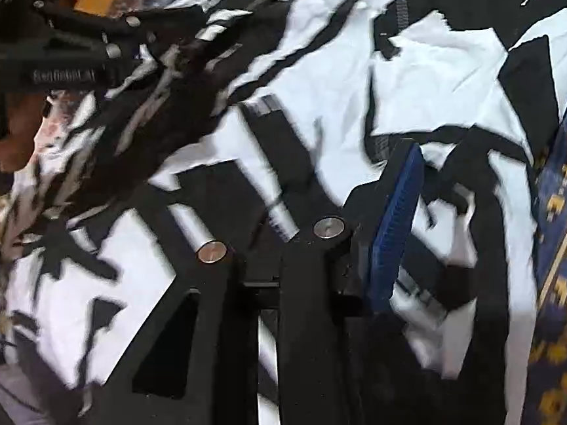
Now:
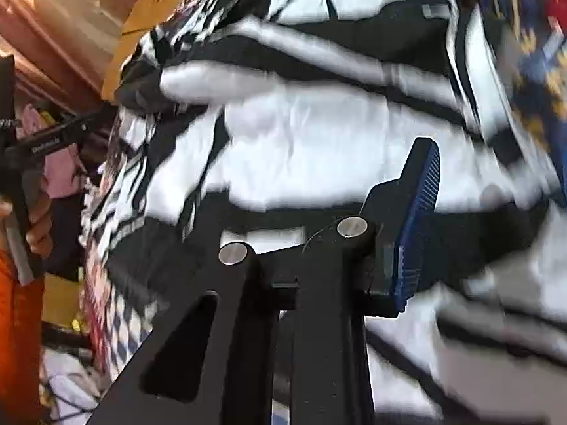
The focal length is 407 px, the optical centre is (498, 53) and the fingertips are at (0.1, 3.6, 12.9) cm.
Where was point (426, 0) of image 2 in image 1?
[497, 143]
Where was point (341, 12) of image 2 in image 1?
[384, 113]
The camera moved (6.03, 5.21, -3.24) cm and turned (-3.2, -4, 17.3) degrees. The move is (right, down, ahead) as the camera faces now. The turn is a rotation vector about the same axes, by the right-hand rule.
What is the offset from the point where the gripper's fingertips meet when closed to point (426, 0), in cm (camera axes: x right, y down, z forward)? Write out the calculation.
Match in image 1: (497, 143)
Lens distortion: small
Corrected for the turn = (497, 143) rotated by (3.2, 4, -17.3) degrees = (548, 112)
Parallax in x = 548 − 426 = 122 px
Pixels from centre = 548 − 498 = 50 px
Depth = (focal length × move right − pixels from centre × move ahead) / parallax = (407 × 6.03 − 50 × (-3.24)) / 122 = (2454.21 − (-162)) / 122 = 2616.21 / 122 = 21.4 cm
Right of the camera = (x − centre x) × depth / focal length = (426 − 498) × 21.4 / 407 = -3.8 cm
Down from the camera = (y − centre y) × depth / focal length = (0 − 53) × 21.4 / 407 = -2.8 cm
Offset = (right, down, depth) − fingertips = (-3.8, -2.8, 21.4) − (0.1, 3.6, 12.9) = (-3.9, -6.4, 8.5) cm
If I closed now, would that point be between the fingertips? no
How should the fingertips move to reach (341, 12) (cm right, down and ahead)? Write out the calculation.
Match in image 1: (384, 113)
Lens distortion: small
Corrected for the turn = (384, 113) rotated by (3.2, 4, -17.3) degrees = (433, 116)
Parallax in y = 116 − 12 = 104 px
Pixels from centre = 116 − 53 = 63 px
Depth = (focal length × move down − pixels from centre × move ahead) / parallax = (407 × 5.21 − 63 × (-3.24)) / 104 = (2120.47 − (-204.12)) / 104 = 2324.59 / 104 = 22.4 cm
Right of the camera ≈ -9.1 cm
Down from the camera ≈ -2.4 cm
Offset = (right, down, depth) − fingertips = (-9.1, -2.4, 22.4) − (0.1, 3.6, 12.9) = (-9.2, -6.0, 9.5) cm
If I closed now, would that point be between the fingertips? no
